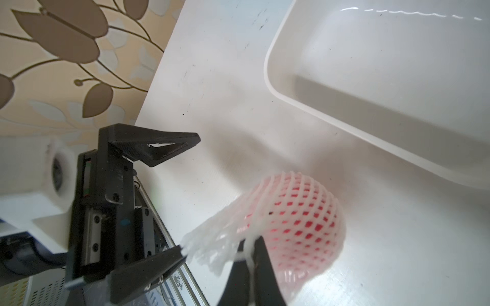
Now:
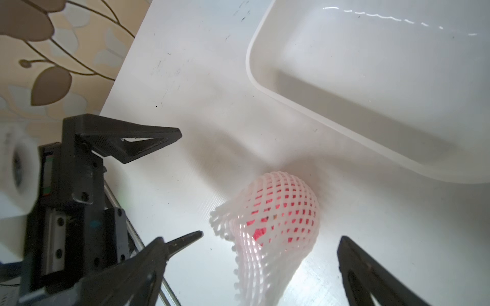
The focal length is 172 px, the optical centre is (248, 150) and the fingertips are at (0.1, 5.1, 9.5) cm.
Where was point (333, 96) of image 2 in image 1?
[354, 99]
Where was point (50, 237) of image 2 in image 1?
[89, 232]
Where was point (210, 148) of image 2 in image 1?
[233, 152]
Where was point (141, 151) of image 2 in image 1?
[165, 155]
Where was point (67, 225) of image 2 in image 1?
[102, 223]
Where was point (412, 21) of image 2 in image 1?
[442, 15]
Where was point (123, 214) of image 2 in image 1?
[152, 213]
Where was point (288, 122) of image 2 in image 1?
[308, 126]
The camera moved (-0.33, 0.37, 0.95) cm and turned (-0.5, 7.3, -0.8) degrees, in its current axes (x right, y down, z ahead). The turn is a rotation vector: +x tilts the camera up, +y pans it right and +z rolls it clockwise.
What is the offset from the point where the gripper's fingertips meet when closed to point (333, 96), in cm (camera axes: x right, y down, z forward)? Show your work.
Match in image 1: (354, 99)
Lens distortion: small
Corrected for the turn = (354, 99) rotated by (0.5, -7.3, 0.8) degrees = (327, 102)
Parallax in x = 327 − 333 = -6 px, too small to triangulate
Depth ≈ 21.1 cm
Right of the camera ≈ 10.4 cm
Down from the camera ≈ -6.1 cm
Offset = (right, down, depth) − fingertips = (10.4, -6.1, 21.1) − (0.1, 5.1, 9.5) = (10.3, -11.2, 11.6) cm
Would the fingertips close on that exact spot? no
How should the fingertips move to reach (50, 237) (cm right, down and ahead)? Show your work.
Match in image 1: (89, 232)
Lens distortion: small
Corrected for the turn = (89, 232) rotated by (0.5, -7.3, 0.8) degrees = (42, 239)
Parallax in x = 42 − 50 = -8 px, too small to triangulate
Depth ≈ 12.2 cm
Right of the camera ≈ -14.1 cm
Down from the camera ≈ 5.8 cm
Offset = (right, down, depth) − fingertips = (-14.1, 5.8, 12.2) − (0.1, 5.1, 9.5) = (-14.2, 0.7, 2.7) cm
Would the fingertips close on that exact spot? no
